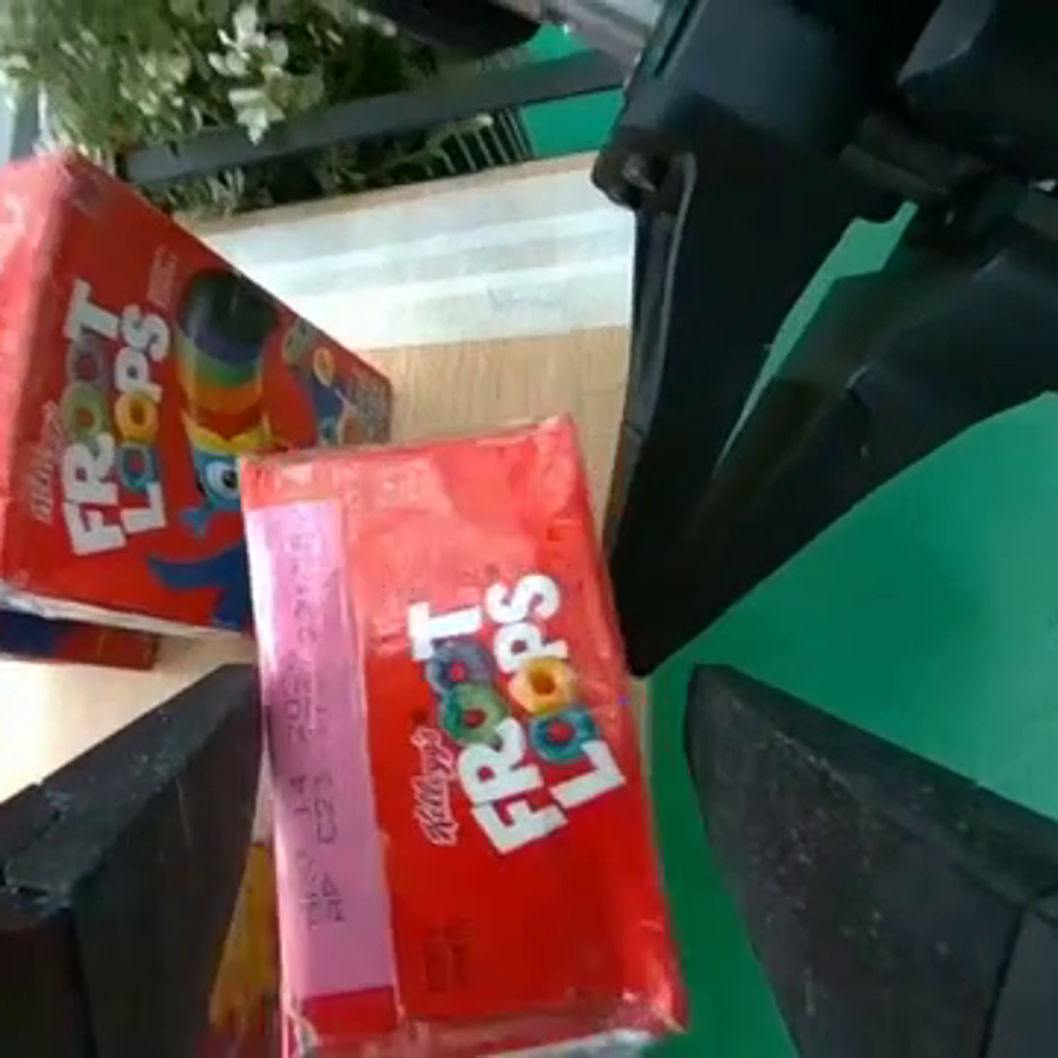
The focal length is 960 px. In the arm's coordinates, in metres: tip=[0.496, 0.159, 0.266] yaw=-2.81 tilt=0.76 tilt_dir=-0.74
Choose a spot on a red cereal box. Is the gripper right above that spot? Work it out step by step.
Red cereal box: pixel (471, 883)
Going straight down, the gripper lands at: (478, 703)
Error right in the image ≈ 0.000 m
Error up in the image ≈ -0.019 m
Image right, in the arm's axes = (cos(yaw), sin(yaw)) = (cos(-2.81), sin(-2.81)) = (-0.946, -0.326)
Image up, in the arm's axes = (-sin(yaw), cos(yaw)) = (0.326, -0.946)
Move = error right · image right + error up · image up = 0.000 · (-0.946, -0.326) + (-0.019) · (0.326, -0.946) = (-0.006, 0.018) m
Target = tip + move = (0.496, 0.159) + (-0.006, 0.018) = (0.490, 0.177) m
Length of the move = √((-0.006)² + 0.018²) = 0.019 m
Lined up (within 0.02 m)? 0.019 < 0.02, so yes
